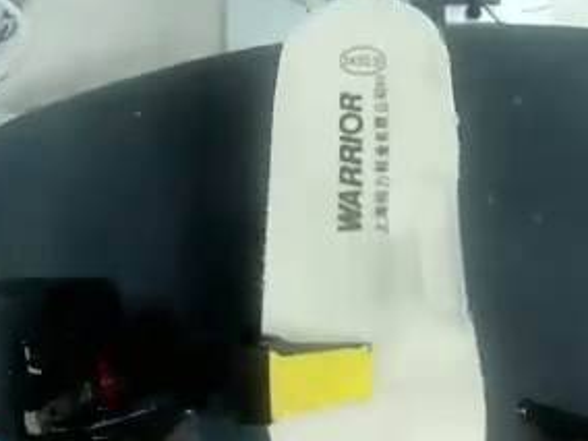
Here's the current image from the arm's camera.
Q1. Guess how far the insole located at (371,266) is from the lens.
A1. The depth is 15.1 cm.

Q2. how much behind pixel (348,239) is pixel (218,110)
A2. Estimated 18.9 cm.

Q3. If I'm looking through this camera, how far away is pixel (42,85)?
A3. 129.0 cm, roughly.

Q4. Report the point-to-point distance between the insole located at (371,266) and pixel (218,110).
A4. Best guess: 23.4 cm.

